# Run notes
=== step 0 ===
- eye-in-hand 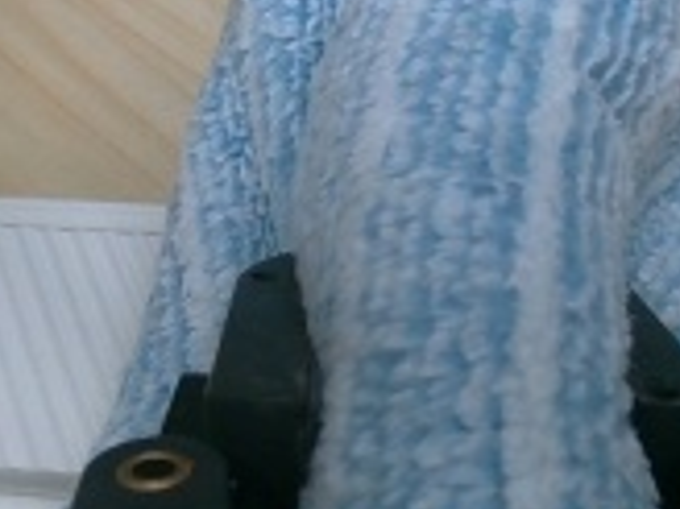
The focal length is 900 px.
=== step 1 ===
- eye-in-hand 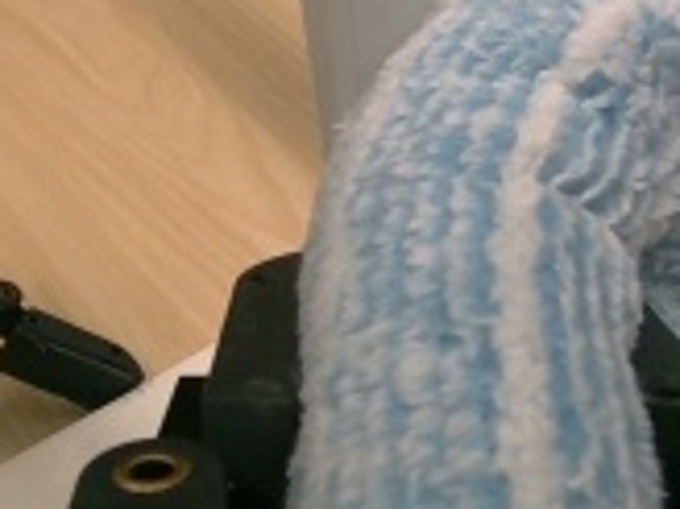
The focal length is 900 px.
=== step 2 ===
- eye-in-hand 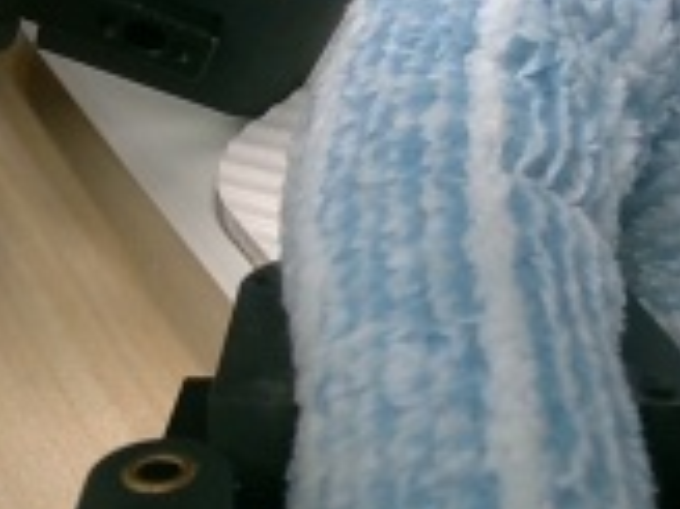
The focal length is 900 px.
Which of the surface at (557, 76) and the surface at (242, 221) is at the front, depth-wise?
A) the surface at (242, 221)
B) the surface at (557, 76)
B) the surface at (557, 76)
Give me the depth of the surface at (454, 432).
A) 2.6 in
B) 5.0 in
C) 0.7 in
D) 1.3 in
A) 2.6 in
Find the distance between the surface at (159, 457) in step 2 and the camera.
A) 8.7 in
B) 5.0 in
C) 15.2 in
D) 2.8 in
D) 2.8 in
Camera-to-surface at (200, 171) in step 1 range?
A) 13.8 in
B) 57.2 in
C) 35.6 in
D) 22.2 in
A) 13.8 in
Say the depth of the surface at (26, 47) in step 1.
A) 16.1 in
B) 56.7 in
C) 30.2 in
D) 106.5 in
A) 16.1 in
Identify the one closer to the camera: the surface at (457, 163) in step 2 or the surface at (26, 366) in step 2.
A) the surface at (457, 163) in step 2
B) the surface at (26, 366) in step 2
A) the surface at (457, 163) in step 2
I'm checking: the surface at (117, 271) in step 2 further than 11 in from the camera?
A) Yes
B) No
B) No
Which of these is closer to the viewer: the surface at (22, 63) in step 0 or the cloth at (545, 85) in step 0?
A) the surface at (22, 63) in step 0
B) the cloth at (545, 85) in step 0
B) the cloth at (545, 85) in step 0
